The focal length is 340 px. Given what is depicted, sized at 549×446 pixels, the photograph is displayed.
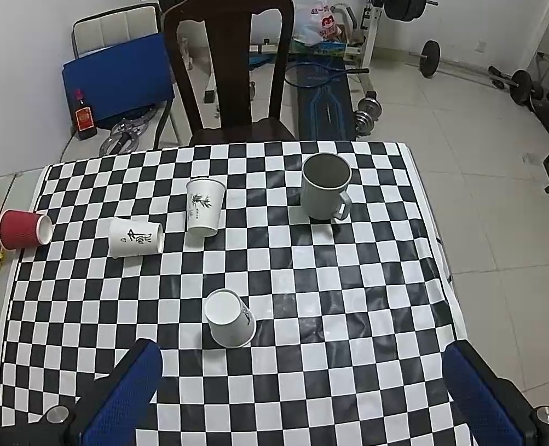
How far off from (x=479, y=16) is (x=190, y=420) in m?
2.862

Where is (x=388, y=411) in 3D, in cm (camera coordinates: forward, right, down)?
(42.9, 16.8, 28.2)

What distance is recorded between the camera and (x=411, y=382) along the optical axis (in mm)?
452

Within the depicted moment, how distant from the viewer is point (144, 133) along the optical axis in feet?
3.909

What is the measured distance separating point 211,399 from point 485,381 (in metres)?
0.455

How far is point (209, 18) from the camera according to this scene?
36.29 inches

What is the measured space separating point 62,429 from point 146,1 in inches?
90.74

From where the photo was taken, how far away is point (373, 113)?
1.758 m

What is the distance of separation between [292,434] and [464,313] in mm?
1114

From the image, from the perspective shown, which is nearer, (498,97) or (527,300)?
(527,300)

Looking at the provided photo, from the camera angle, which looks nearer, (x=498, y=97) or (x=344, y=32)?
(x=344, y=32)

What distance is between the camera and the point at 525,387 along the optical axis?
100.8 centimetres

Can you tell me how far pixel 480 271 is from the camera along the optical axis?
132.3 centimetres

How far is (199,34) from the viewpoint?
214.6 centimetres

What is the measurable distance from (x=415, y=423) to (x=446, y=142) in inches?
70.32

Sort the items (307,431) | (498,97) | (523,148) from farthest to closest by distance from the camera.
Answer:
(498,97)
(523,148)
(307,431)

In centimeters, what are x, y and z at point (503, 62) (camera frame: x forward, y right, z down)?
(214.2, 189.6, -142.1)

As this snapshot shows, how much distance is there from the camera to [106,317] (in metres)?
0.516

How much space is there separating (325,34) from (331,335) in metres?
1.819

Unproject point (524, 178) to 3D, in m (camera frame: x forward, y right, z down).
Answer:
(1.662, 1.538, -0.309)

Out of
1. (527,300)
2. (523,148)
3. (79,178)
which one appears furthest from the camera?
(523,148)

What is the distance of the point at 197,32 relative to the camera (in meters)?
2.118

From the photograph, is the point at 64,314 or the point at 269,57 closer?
the point at 64,314
